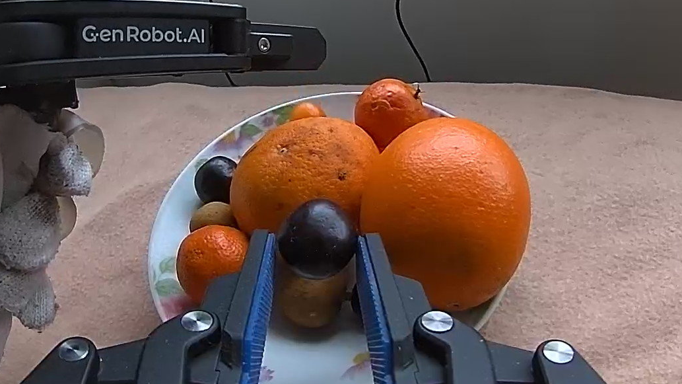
Q: Looking at the dark round fruit at (317, 235), how wide is it (cm)? Roughly is fine. Spell it out.
A: two centimetres
Q: How long would a straight line from the white floral plate at (307, 363) to the dark round fruit at (317, 235) be (cm)? Roughly is fine. Spell it out.
A: six centimetres
Q: Range to the white floral plate at (307, 363) (cm)? Roughly is fine. Spell it out.
A: fourteen centimetres
